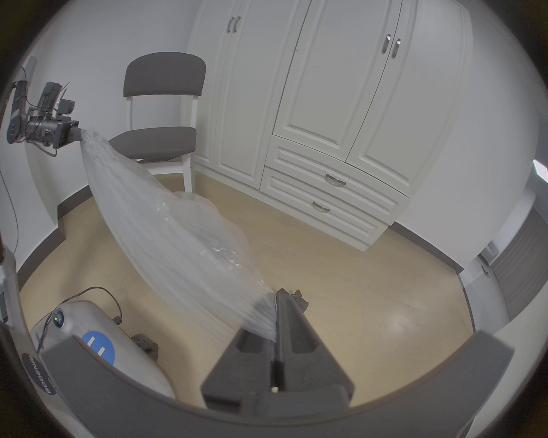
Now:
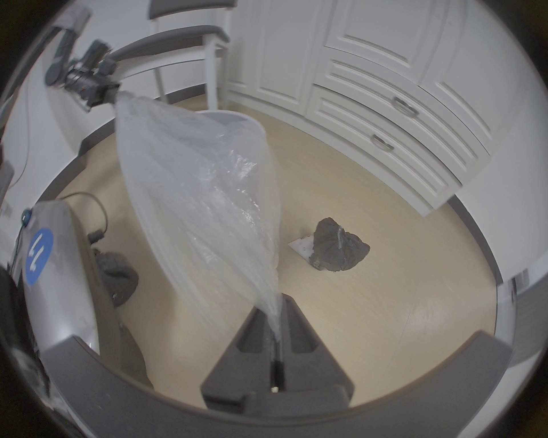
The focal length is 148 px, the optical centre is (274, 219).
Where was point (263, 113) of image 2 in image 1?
[224, 184]
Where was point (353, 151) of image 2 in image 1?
[300, 214]
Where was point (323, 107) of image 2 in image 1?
[273, 183]
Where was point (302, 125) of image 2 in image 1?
[258, 196]
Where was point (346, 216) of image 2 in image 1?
[299, 272]
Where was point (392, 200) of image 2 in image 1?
[335, 247]
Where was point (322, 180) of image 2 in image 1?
[278, 247]
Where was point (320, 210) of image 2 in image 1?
[279, 273]
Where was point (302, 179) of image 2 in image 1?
[263, 249]
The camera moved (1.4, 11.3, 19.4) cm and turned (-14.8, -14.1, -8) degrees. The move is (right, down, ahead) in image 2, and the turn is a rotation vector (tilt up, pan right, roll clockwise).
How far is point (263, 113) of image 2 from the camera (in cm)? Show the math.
Match in image 1: (224, 184)
Lens distortion: too large to triangulate
Estimated depth: about 82.1 cm
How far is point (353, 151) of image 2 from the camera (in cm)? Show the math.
Match in image 1: (300, 214)
Lens distortion: too large to triangulate
Estimated depth: about 63.1 cm
